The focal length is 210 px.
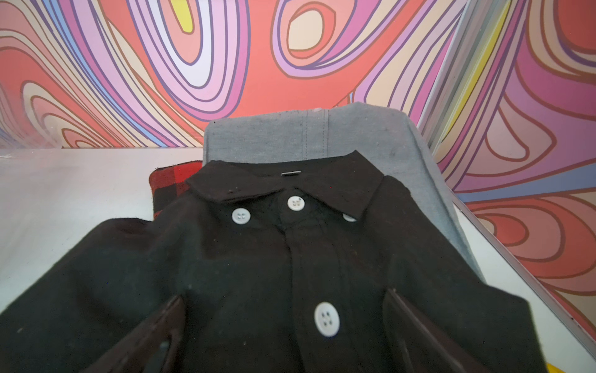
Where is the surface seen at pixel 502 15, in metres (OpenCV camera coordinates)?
(0.313, -0.233, 0.304)

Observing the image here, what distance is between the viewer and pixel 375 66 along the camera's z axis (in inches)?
14.96

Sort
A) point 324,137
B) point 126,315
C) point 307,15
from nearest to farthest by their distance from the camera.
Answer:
1. point 126,315
2. point 324,137
3. point 307,15

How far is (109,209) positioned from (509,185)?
567 mm

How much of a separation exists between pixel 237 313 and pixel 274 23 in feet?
1.29

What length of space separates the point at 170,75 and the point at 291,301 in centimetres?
42.9

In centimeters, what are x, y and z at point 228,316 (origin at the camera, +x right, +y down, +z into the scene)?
(-2.7, 5.5, 9.5)

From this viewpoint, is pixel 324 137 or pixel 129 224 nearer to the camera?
pixel 129 224

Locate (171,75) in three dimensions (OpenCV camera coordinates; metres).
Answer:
(-0.212, -0.189, 0.381)

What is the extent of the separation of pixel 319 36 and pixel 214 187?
1.067 feet

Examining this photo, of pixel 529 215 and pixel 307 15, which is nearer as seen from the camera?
pixel 529 215

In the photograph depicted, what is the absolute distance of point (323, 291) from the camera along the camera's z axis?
0.10 m

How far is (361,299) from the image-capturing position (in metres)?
0.10

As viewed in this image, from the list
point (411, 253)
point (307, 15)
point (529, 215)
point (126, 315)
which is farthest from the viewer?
point (307, 15)

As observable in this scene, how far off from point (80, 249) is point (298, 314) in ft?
0.36

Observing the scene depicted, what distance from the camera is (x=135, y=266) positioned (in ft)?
0.33

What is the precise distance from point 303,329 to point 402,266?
60 mm

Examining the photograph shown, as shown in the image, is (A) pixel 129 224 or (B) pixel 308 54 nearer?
(A) pixel 129 224

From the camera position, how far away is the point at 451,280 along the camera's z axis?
0.333ft

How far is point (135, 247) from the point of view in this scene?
0.11 m

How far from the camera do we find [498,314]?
0.294ft

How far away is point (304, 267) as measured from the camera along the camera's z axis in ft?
0.36

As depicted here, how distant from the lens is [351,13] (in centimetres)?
33.8
